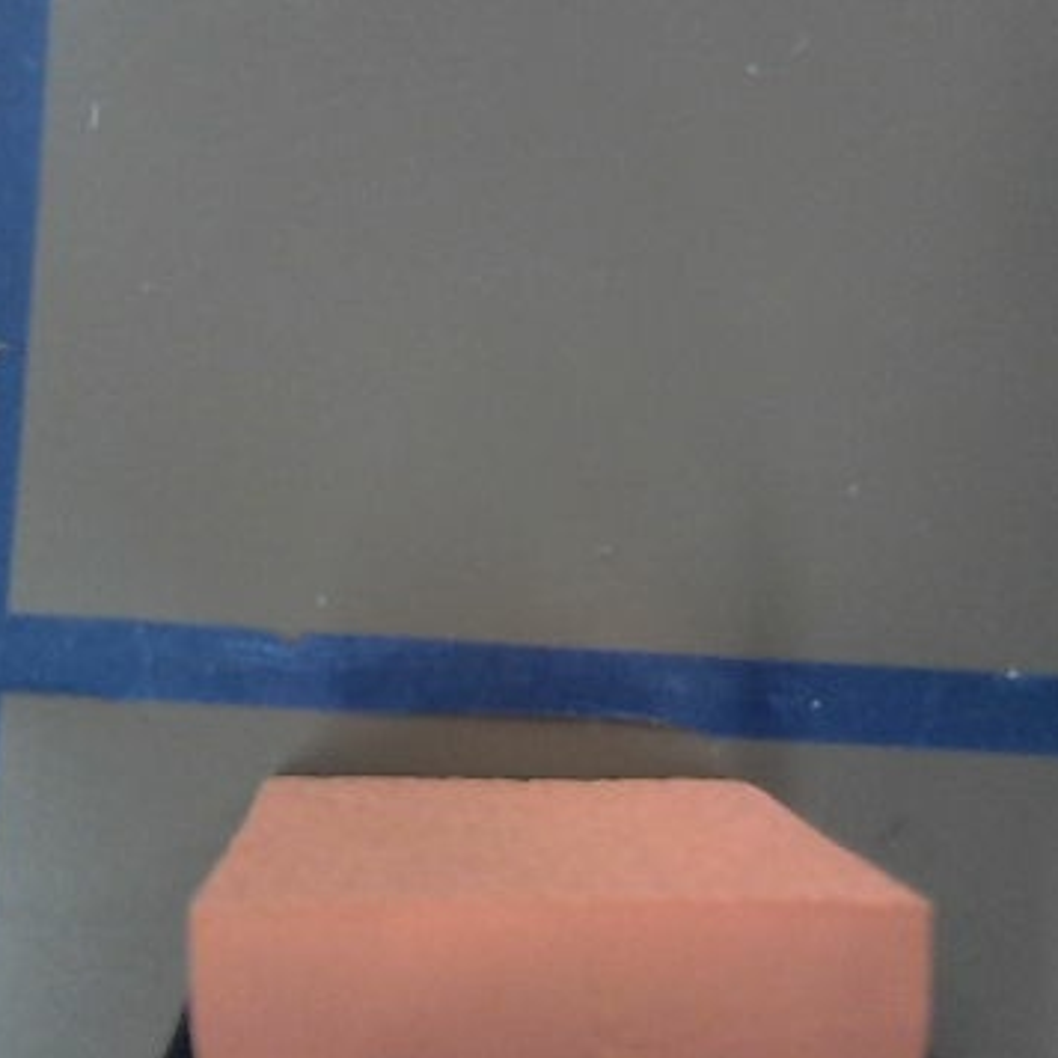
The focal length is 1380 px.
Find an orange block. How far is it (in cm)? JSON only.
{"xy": [479, 994], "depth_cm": 10.8}
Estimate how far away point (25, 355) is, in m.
0.172
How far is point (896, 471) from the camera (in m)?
0.171
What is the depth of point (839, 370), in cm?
17.2
